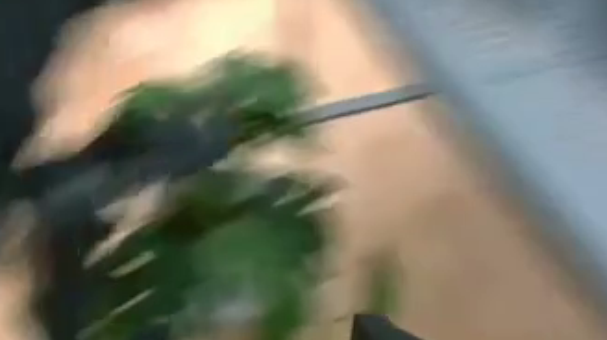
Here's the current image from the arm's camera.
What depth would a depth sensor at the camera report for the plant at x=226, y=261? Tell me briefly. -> It's roughly 239 millimeters from the lens.
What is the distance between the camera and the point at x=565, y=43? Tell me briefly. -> Roughly 250 millimeters.
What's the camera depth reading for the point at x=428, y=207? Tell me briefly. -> That's 401 millimeters.
